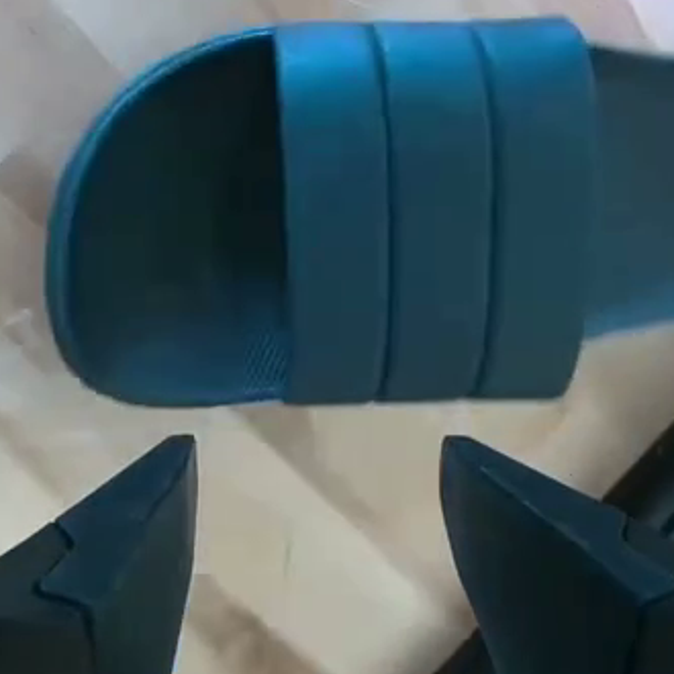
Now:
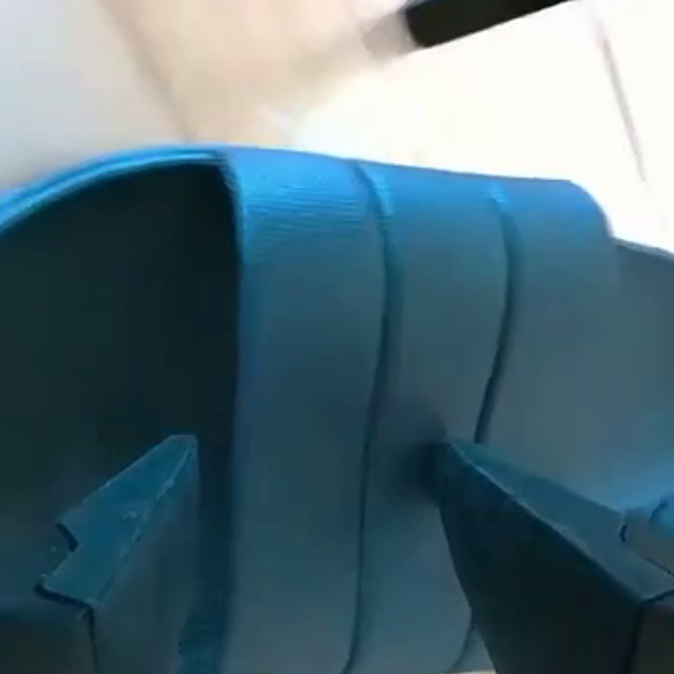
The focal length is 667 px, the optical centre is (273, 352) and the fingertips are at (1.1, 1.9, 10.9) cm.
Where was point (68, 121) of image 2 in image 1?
[185, 18]
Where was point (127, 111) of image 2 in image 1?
[230, 4]
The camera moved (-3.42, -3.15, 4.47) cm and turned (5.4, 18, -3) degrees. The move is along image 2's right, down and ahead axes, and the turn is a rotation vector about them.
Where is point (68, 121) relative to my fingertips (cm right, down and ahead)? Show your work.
In image 1: (185, 18)
Lens distortion: small
Without the rotation = (185, 18) rotated by (-5.4, -18, 3) degrees = (-18, 58)
Disparity in x = -18 - 68 = -86 px
Pixels from centre = -18 - 273 = -291 px
Depth = (focal length * move right - pixels from centre * move ahead) / disparity = (667 * (-3.42) - (-291) * 4.47) / (-86) = (-2281.14 - (-1300.77)) / (-86) = -980.37 / (-86) = 11.4 cm
Right of the camera = (x - centre x) * depth / focal length = (68 - 273) * 11.4 / 667 = -3.5 cm
Down from the camera = (y - centre y) * depth / focal length = (121 - 352) * 11.4 / 667 = -3.9 cm
Offset = (right, down, depth) - fingertips = (-3.5, -3.9, 11.4) - (1.1, 1.9, 10.9) = (-4.6, -5.8, 0.5) cm
Between the fingers? no
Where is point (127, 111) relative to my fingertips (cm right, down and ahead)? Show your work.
In image 1: (230, 4)
Lens distortion: small
Without the rotation = (230, 4) rotated by (-5.4, -18, 3) degrees = (33, 53)
Disparity in x = 33 - 127 = -94 px
Pixels from centre = 33 - 273 = -240 px
Depth = (focal length * move right - pixels from centre * move ahead) / disparity = (667 * (-3.42) - (-240) * 4.47) / (-94) = (-2281.14 - (-1072.8)) / (-94) = -1208.34 / (-94) = 12.9 cm
Right of the camera = (x - centre x) * depth / focal length = (127 - 273) * 12.9 / 667 = -2.8 cm
Down from the camera = (y - centre y) * depth / focal length = (111 - 352) * 12.9 / 667 = -4.7 cm
Offset = (right, down, depth) - fingertips = (-2.8, -4.7, 12.9) - (1.1, 1.9, 10.9) = (-3.9, -6.6, 2.0) cm
Between the fingers? no
